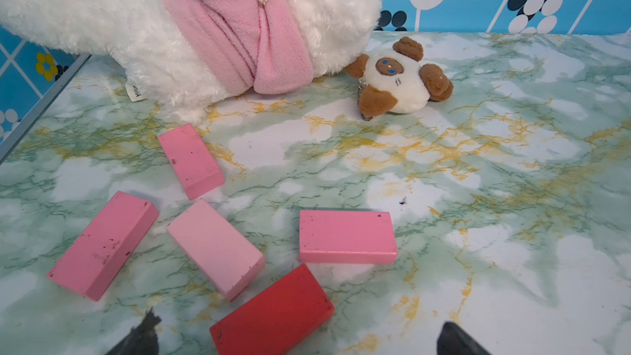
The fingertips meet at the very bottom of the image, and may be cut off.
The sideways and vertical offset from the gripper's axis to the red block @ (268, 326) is 0.01 m to the left and 0.05 m down.
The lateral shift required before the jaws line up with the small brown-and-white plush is 0.10 m to the right.
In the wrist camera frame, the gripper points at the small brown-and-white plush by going up.
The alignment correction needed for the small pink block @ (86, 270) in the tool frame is 0.12 m to the left and 0.03 m down.
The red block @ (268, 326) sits 0.06 m from the gripper's fingertips.
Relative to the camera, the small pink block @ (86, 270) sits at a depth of 0.17 m.
